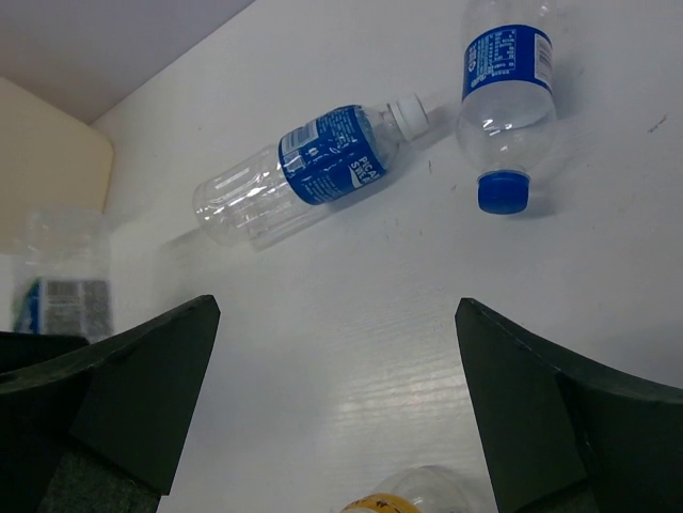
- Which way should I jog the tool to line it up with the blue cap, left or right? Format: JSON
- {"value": "right"}
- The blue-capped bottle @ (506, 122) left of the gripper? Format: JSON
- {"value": false}
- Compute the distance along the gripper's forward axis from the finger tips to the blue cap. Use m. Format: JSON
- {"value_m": 0.114}
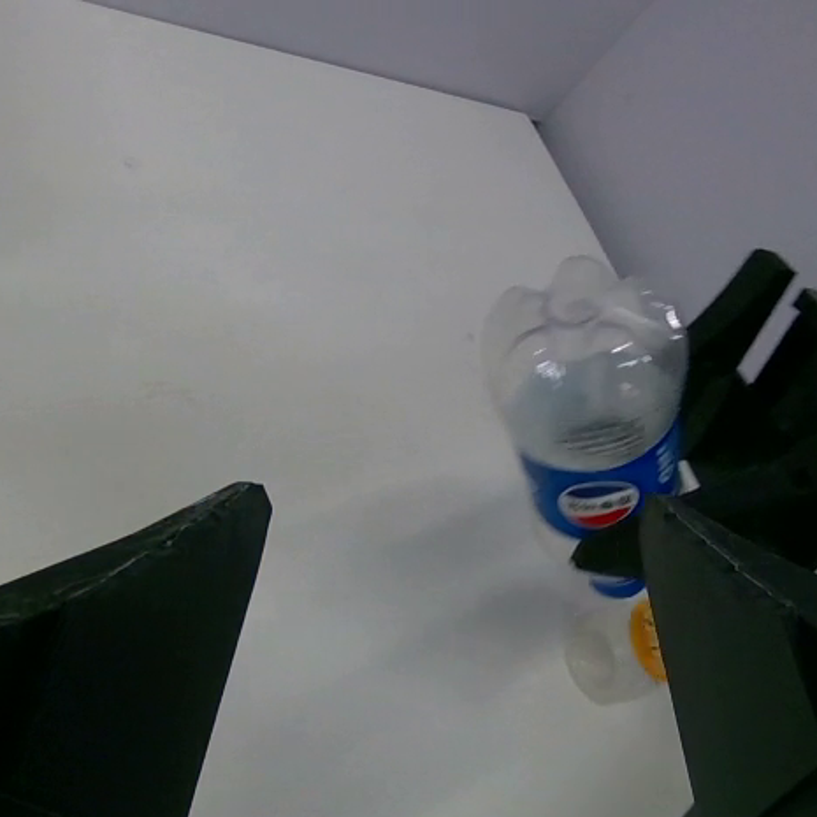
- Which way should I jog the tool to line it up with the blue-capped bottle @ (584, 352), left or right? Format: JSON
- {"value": "right"}
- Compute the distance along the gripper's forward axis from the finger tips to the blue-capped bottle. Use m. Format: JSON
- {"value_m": 0.055}
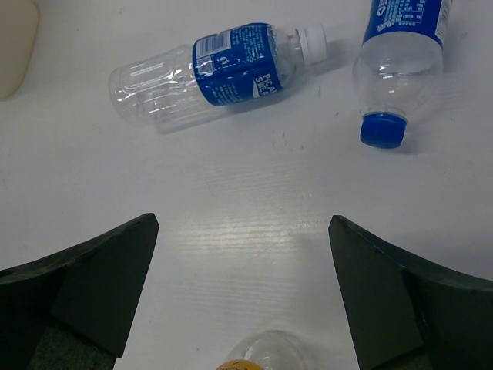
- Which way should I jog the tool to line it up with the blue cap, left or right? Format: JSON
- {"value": "right"}
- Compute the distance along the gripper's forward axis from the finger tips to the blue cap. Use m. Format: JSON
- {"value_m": 0.088}
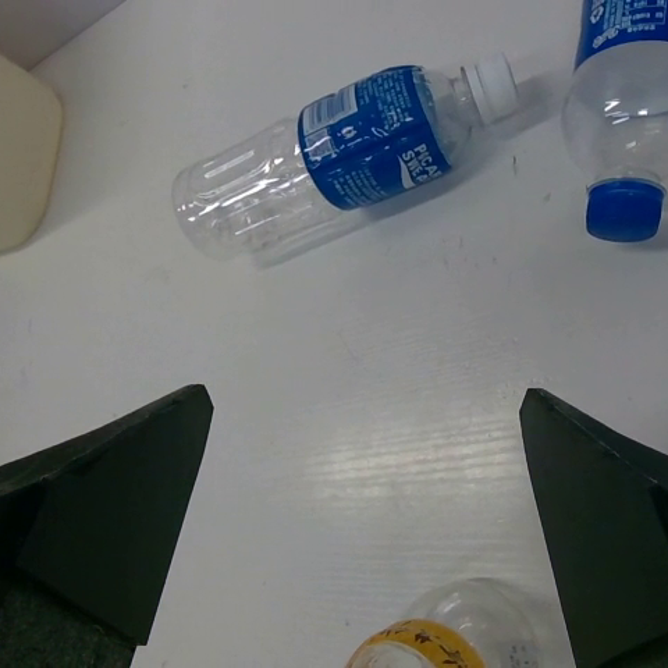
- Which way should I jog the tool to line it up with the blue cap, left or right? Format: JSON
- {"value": "right"}
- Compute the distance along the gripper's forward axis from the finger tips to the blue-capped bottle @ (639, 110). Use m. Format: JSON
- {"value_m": 0.137}
